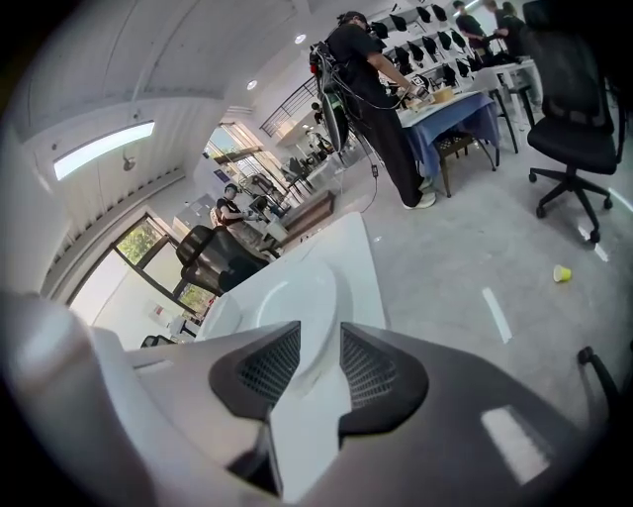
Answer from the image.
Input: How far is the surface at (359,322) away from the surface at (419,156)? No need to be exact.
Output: 1266 mm
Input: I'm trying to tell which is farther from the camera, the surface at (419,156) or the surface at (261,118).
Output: the surface at (261,118)
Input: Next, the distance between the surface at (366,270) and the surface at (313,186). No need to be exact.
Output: 3659 mm
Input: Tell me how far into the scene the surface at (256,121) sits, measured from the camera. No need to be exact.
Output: 4398 mm
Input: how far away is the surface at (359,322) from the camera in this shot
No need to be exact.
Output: 113 mm
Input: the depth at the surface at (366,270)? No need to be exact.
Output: 144 mm
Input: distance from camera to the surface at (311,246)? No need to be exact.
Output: 262 mm
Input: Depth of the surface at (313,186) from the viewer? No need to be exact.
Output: 3451 mm
